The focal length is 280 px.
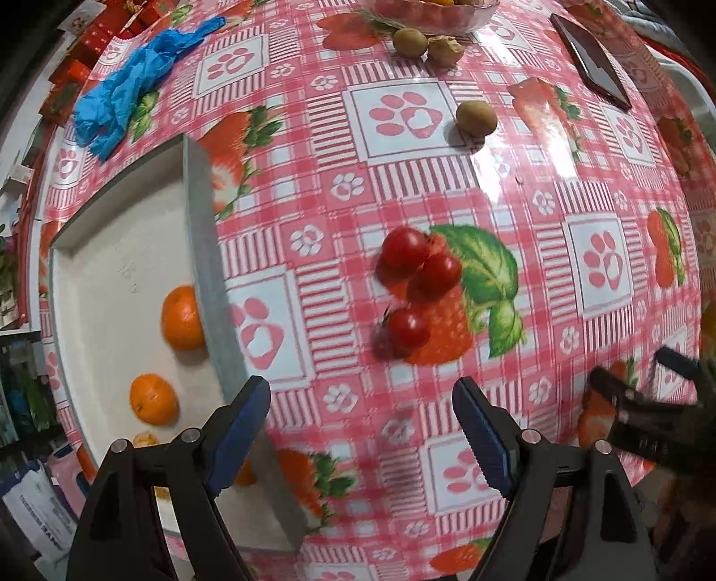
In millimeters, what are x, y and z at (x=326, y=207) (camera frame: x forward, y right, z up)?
(154, -20, 58)

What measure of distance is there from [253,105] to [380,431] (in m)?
0.244

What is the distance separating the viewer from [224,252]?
0.158 metres

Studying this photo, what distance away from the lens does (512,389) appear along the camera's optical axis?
0.492 ft

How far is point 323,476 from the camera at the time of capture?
158mm

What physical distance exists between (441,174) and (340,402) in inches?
5.93

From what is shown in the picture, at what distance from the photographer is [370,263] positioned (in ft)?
0.503

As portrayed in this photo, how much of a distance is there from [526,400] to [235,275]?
0.203 meters

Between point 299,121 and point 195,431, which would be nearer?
point 195,431

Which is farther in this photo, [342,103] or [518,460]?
[342,103]

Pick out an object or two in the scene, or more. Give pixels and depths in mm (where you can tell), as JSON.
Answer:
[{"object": "pink checked tablecloth", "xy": [402, 148], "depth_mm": 151}, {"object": "white tray", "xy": [201, 214], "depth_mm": 138}, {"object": "dark phone", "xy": [590, 61]}, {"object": "glass bowl", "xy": [434, 17]}, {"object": "brown round fruit", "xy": [476, 118], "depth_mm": 128}, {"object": "crumpled blue glove", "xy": [130, 85]}]

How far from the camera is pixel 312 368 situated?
15.6 centimetres

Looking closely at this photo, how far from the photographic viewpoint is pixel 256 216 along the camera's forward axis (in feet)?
0.513

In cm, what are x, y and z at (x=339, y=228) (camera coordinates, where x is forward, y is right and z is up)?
(15.4, -1.2, 4.4)

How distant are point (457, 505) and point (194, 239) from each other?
9.57 inches

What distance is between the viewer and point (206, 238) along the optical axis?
0.142 m

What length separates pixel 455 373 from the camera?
15.2 cm

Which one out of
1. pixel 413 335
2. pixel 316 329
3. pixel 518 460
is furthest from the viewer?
pixel 316 329
